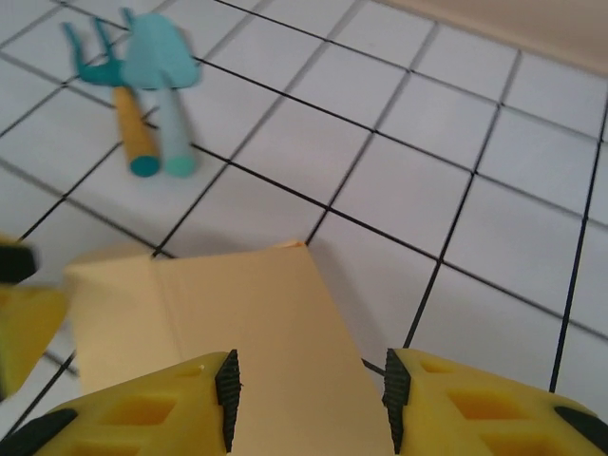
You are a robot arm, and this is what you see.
| depth at the flat tan panel at (237, 313) | 20.4 centimetres. |
| lens-to-spot at pixel (397, 57) distance | 41.4 centimetres. |
| the spot at pixel (362, 126) distance from viewpoint | 36.4 centimetres. |
| closest between the spot at pixel (519, 273) and the spot at pixel (38, 118) | The spot at pixel (519, 273). |
| depth at the spot at pixel (400, 272) | 29.2 centimetres. |
| the spot at pixel (145, 318) depth (from camera) | 17.7 centimetres. |
| range to the spot at pixel (307, 37) | 42.5 centimetres. |
